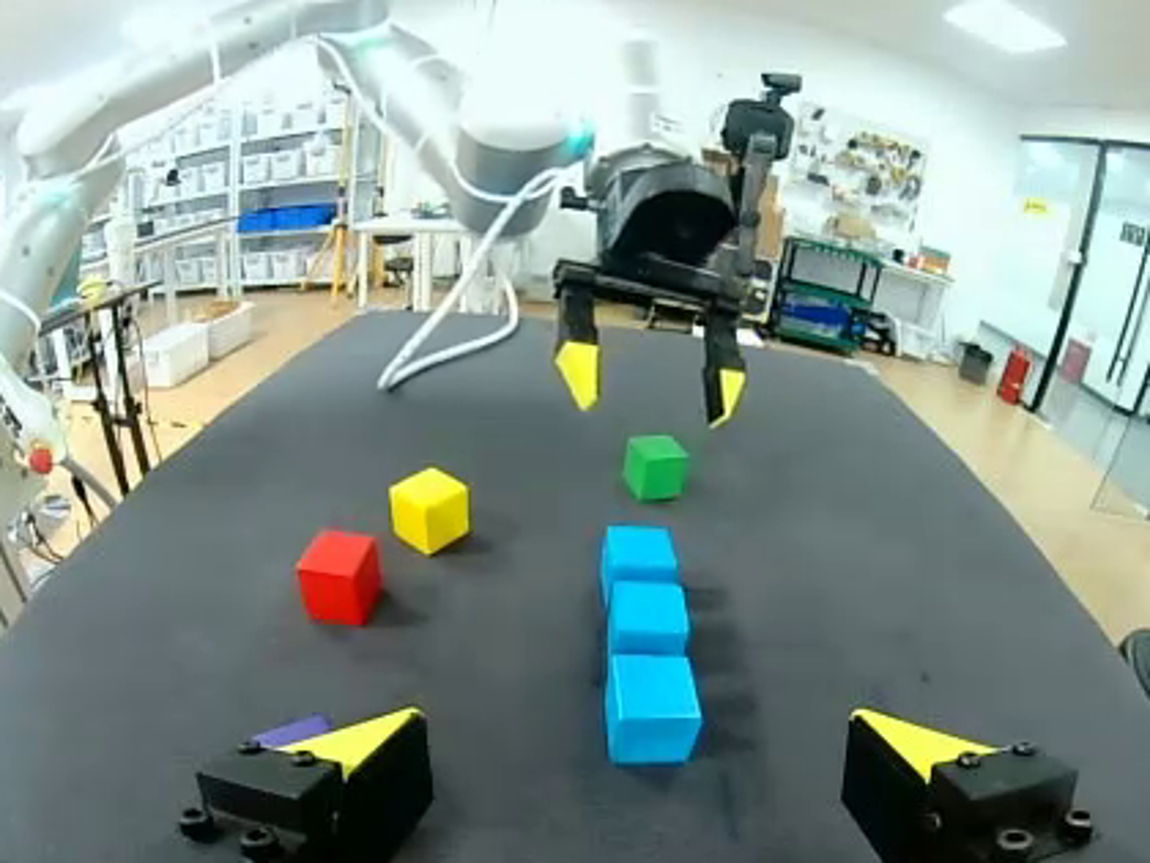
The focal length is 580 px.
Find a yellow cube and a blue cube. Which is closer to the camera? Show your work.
Yellow cube: at (431, 502), depth ≈ 27.3 cm
Blue cube: at (650, 694), depth ≈ 19.7 cm
Compare the depths: 19.7 < 27.3
Closer: blue cube
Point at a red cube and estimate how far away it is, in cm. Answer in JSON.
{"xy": [340, 565], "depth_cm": 22.2}
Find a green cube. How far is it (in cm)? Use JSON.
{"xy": [655, 467], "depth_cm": 35.3}
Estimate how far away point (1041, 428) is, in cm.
341.4
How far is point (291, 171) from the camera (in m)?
3.214
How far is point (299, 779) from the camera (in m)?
0.061
